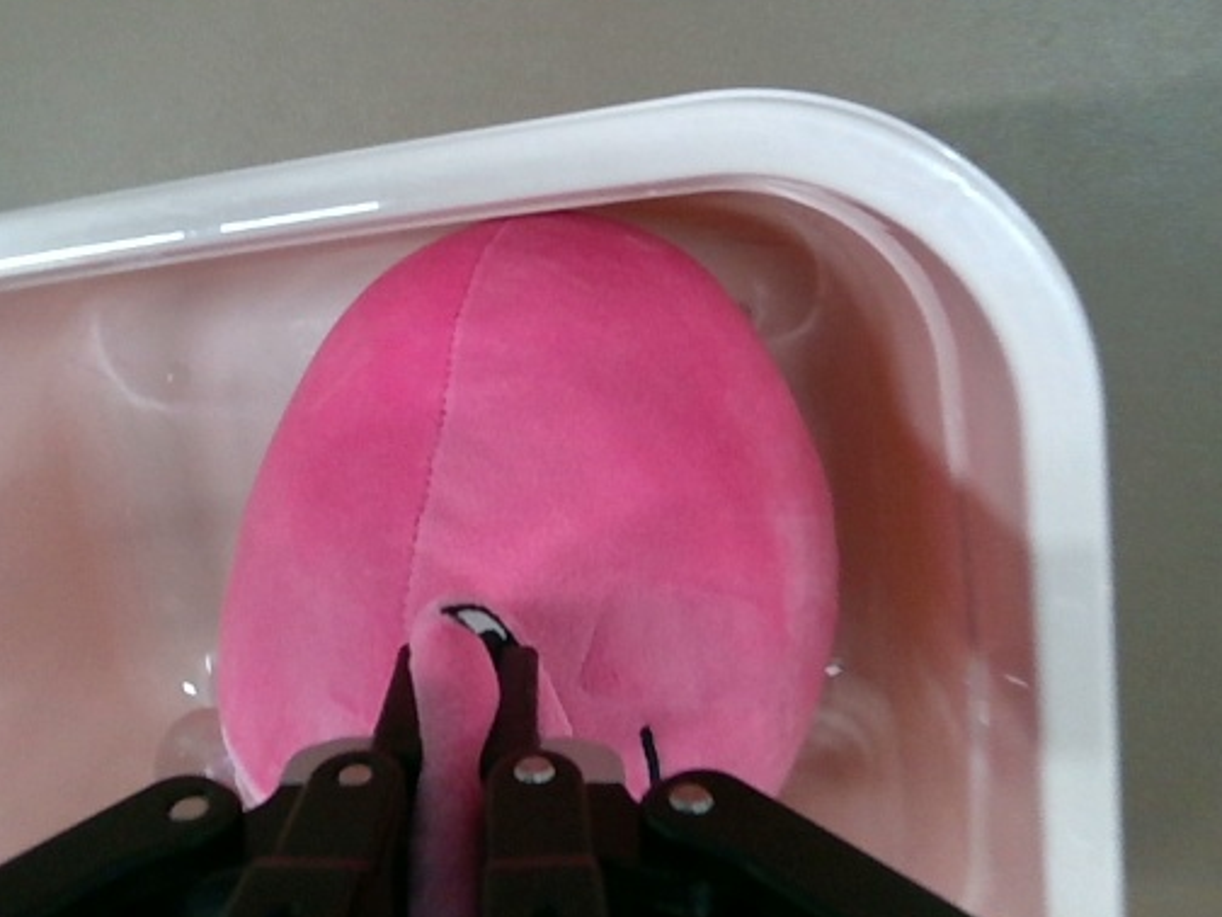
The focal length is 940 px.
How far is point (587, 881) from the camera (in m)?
0.090
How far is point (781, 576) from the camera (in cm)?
19.3
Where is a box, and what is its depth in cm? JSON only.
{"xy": [15, 413], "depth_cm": 32.6}
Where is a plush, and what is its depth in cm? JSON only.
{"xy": [541, 442], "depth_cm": 18.3}
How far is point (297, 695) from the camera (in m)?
0.170
